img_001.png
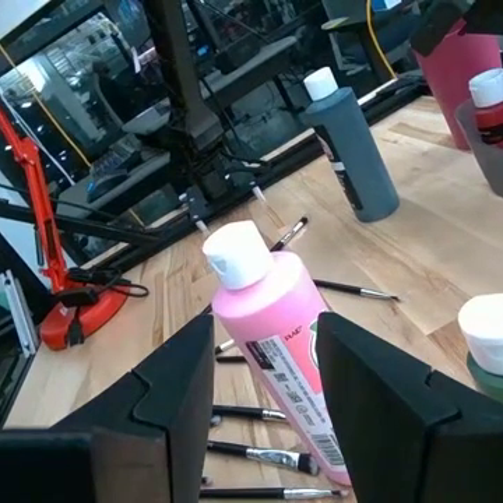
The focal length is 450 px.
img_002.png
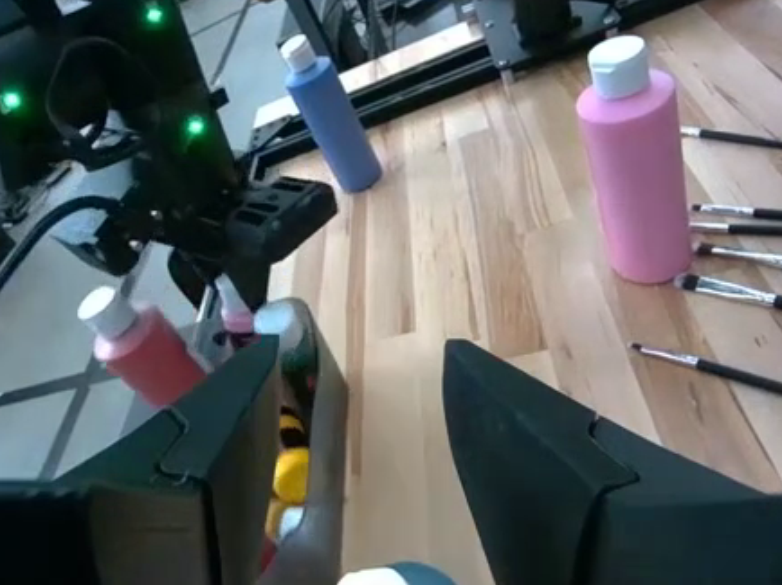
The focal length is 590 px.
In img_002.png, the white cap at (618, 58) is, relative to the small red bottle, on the right.
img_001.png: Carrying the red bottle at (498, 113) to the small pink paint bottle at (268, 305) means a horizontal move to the left in the frame.
